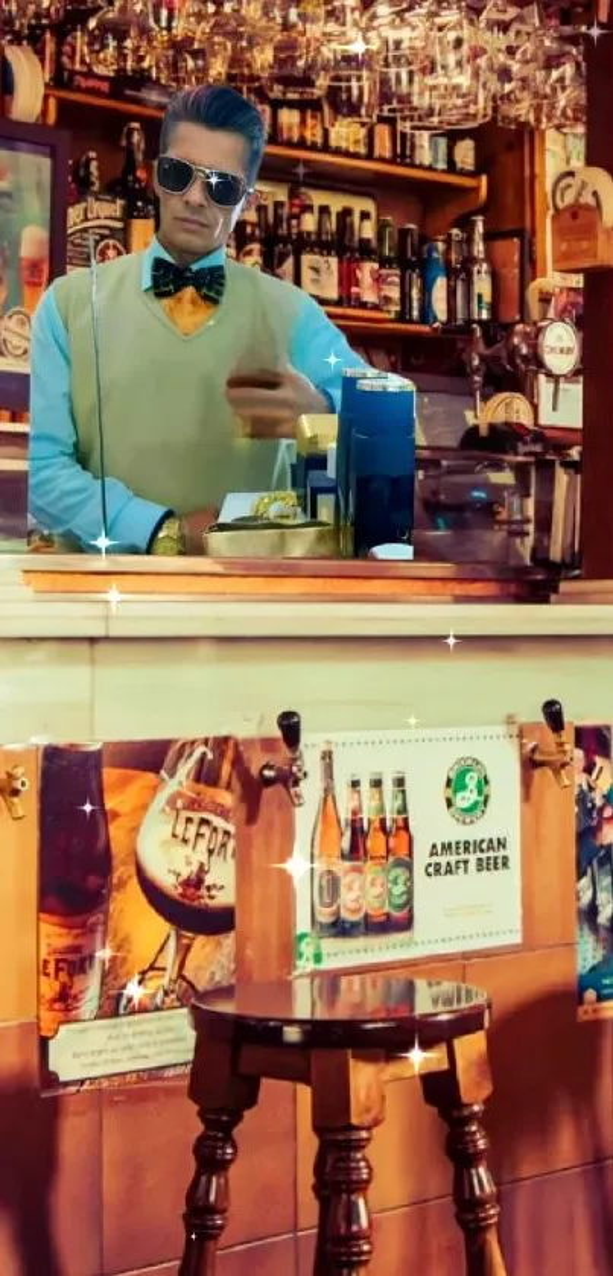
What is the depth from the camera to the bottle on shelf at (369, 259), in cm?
578.1
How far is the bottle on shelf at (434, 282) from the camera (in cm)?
598.0
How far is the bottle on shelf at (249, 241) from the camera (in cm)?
550.4
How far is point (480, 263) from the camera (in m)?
6.16
